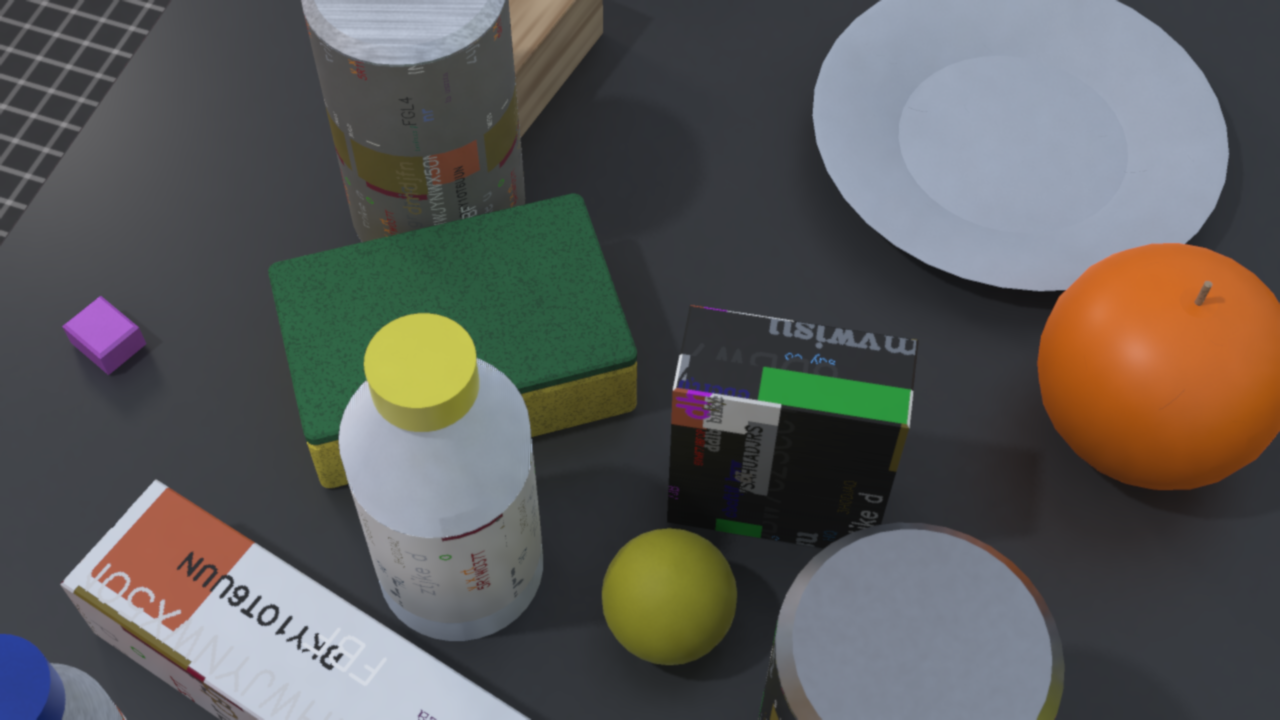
I want to know how far the plate near (1019, 134) is from the camera. I need it in m. No need to be exact. Return JSON.
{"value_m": 0.65}
Which is the far one, the can near (419, 108) or the bottle near (443, 481)? Return JSON.
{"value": "can"}
Next: the point at (1092, 43) or the box near (786, 426), which is closer to the camera? Return JSON.
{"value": "box near (786, 426)"}
From the camera's viewpoint, is the point at (506, 566) closer in than the point at (1126, 139)? Return JSON.
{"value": true}
